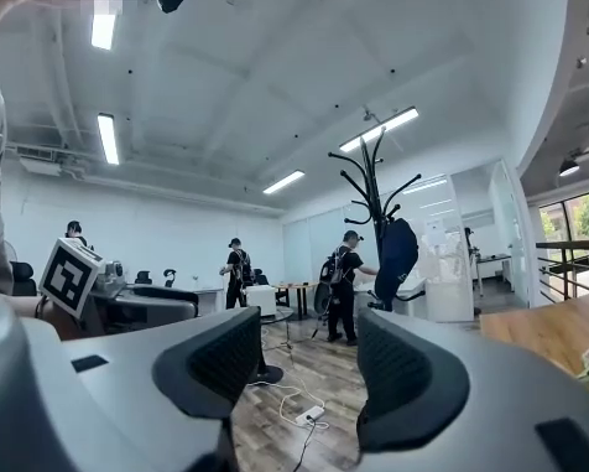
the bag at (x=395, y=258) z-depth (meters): 0.5
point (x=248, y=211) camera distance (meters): 5.2
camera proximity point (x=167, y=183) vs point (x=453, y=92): point (x=453, y=92)
